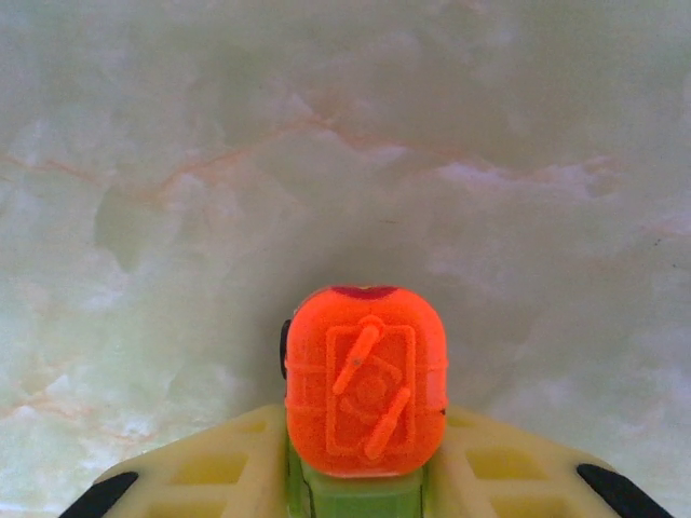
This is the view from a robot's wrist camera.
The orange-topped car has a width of 0.024m.
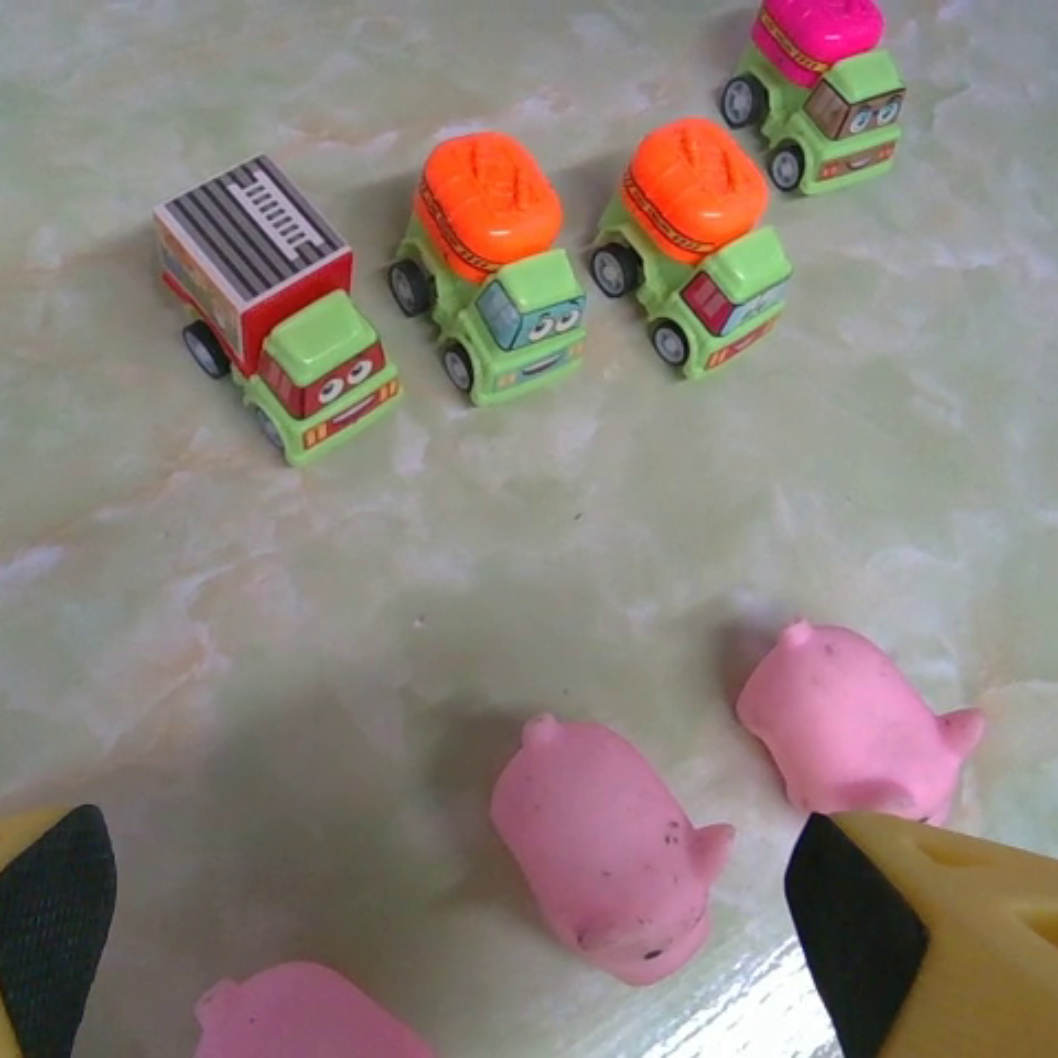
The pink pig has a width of 0.040m.
